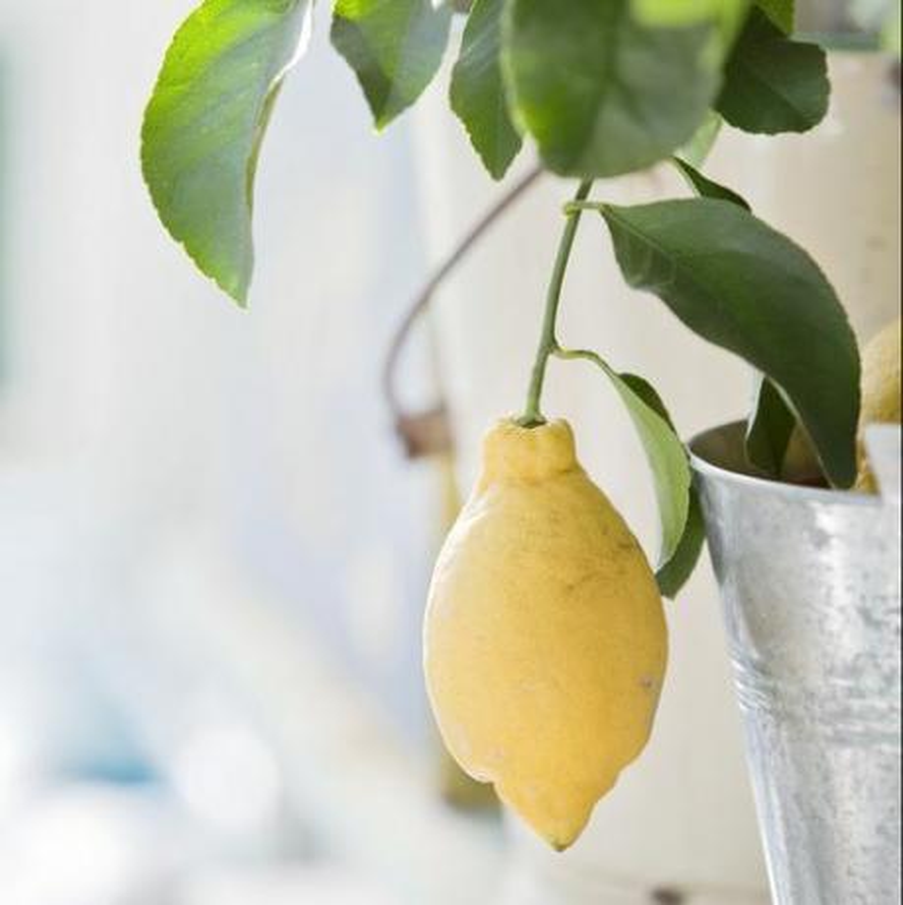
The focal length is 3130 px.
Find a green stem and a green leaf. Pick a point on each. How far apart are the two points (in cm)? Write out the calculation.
Green stem: pixel (551, 313), depth ~ 79.4 cm
Green leaf: pixel (752, 307), depth ~ 75.8 cm
Difference in the image plane ~ 4.7 cm
Depth difference = 79.4 - 75.8 = 3.6 cm
Total distance = sqrt(difference in the image plane**2 + depth difference**2) = sqrt(4.7**2 + 3.6**2) = 5.9 cm
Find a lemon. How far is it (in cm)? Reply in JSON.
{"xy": [543, 634], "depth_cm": 76.6}
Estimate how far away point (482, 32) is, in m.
0.801
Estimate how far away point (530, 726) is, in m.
0.770
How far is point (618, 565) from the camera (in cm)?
77.9
